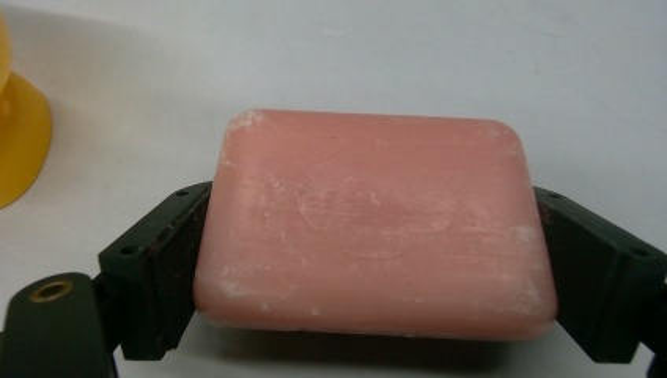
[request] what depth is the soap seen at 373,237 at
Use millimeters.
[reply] Around 69 mm.
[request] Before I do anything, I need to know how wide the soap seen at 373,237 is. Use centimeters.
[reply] Around 4.8 cm.
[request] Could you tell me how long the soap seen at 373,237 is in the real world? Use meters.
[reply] Around 0.070 m.
